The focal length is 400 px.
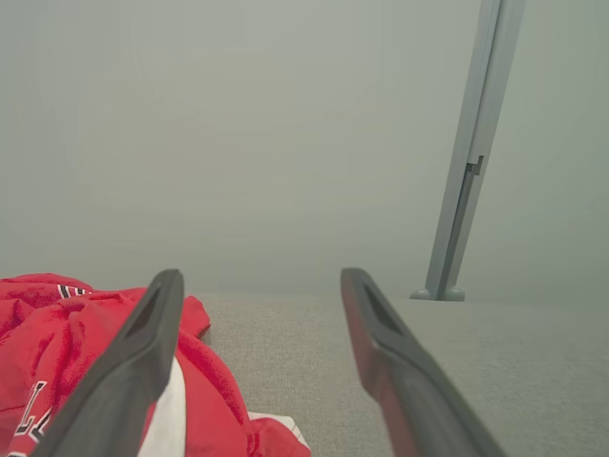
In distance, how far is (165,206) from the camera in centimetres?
70.6

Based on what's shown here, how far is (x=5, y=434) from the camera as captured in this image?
183mm

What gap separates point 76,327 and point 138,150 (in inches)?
21.37

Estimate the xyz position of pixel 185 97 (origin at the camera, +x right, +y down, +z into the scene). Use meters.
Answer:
(-0.195, -0.215, 0.653)

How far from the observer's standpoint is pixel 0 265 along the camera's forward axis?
0.715 metres

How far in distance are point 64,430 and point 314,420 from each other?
0.248m

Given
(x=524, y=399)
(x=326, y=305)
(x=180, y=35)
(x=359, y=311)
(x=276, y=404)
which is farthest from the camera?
(x=180, y=35)

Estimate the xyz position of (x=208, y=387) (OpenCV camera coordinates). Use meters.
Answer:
(-0.059, 0.098, 0.236)

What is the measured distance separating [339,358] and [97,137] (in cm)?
56.0

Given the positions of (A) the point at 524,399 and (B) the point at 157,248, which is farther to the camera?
(B) the point at 157,248

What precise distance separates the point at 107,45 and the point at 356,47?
393 millimetres

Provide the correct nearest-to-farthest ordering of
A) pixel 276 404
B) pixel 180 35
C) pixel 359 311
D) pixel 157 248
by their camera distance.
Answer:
pixel 359 311 < pixel 276 404 < pixel 180 35 < pixel 157 248

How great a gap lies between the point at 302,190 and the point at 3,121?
20.64 inches

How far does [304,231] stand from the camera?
0.743 meters

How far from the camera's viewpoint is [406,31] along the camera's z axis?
65.3cm

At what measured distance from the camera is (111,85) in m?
0.635

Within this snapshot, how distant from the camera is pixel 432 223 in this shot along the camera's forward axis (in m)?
0.759

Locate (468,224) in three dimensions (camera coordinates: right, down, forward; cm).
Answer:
(30.5, -0.5, 77.5)

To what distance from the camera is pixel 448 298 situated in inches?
32.34

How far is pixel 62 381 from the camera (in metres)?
0.172

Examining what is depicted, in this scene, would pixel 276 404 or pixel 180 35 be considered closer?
pixel 276 404

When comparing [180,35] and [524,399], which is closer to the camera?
[524,399]

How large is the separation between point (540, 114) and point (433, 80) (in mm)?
199
